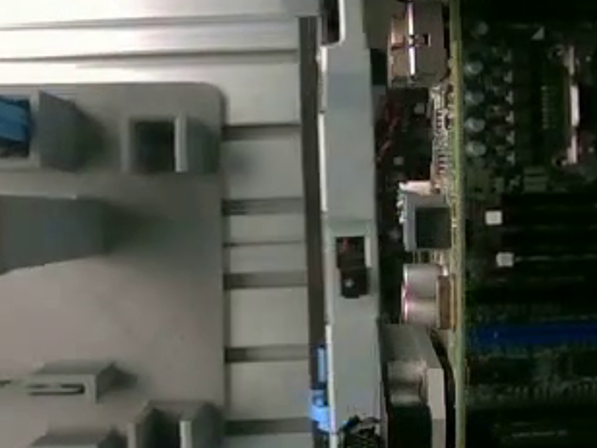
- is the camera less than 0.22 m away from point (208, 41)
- No
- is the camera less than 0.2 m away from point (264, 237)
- No
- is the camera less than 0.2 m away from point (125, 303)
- No
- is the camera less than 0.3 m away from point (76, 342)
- No
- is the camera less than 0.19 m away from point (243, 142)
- No
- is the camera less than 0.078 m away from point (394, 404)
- No
